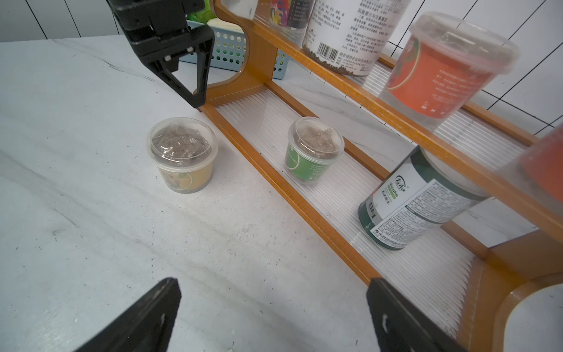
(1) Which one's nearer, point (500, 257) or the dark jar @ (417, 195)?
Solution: The dark jar @ (417, 195)
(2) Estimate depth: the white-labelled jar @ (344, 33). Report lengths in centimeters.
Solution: 18.2 centimeters
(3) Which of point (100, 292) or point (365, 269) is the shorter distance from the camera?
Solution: Point (100, 292)
